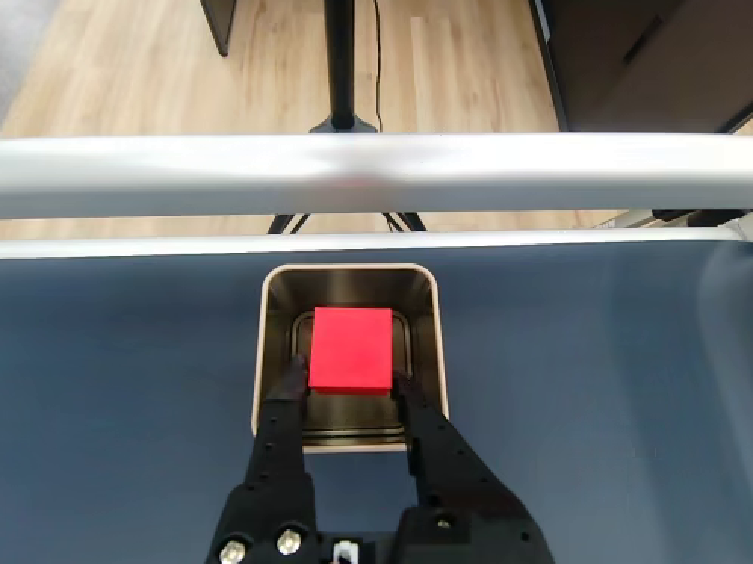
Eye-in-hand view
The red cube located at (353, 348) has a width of 3.2 cm.
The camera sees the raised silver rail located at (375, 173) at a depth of 16.8 cm.
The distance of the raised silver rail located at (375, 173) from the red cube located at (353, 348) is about 7.9 cm.
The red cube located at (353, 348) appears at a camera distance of 15.0 cm.
